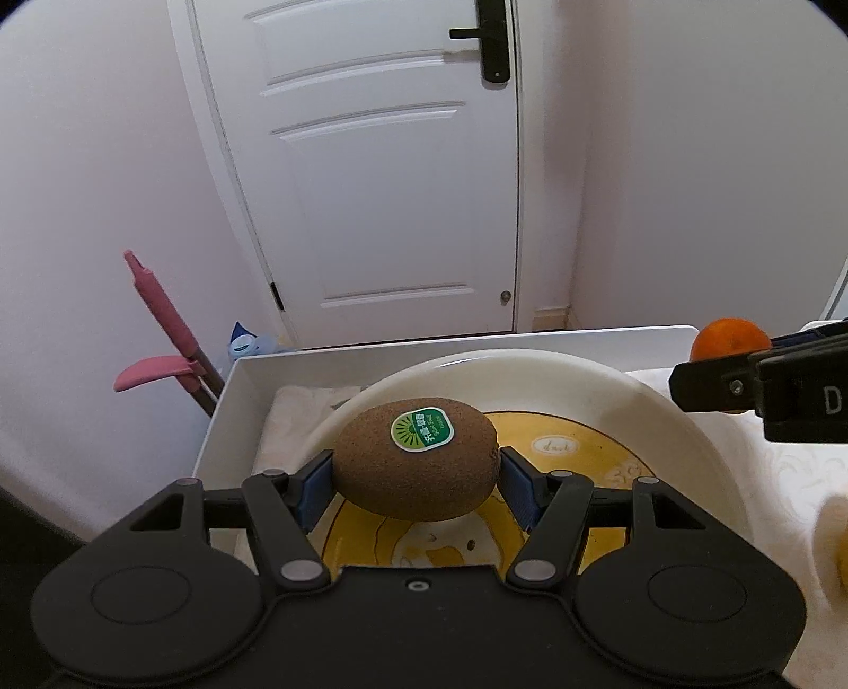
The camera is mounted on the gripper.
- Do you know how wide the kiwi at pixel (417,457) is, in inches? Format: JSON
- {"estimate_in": 2.2}
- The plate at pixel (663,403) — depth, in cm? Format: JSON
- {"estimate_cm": 15.7}
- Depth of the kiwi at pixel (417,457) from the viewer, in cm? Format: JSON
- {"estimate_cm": 12.2}
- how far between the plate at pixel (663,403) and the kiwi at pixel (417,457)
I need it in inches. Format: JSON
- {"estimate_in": 4.7}
